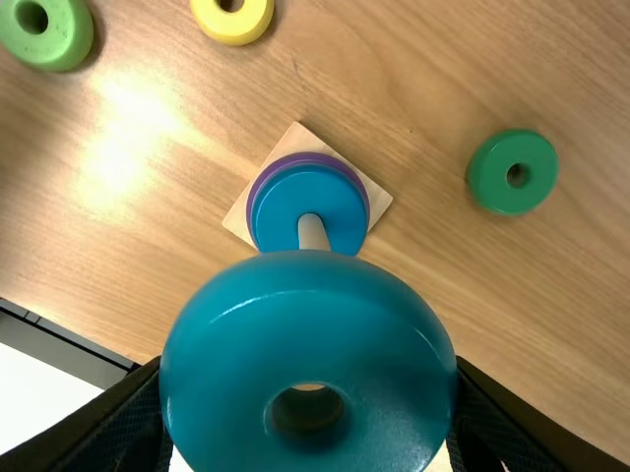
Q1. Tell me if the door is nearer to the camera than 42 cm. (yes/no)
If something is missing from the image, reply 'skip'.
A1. skip

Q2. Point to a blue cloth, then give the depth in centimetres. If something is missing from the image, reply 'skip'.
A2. skip

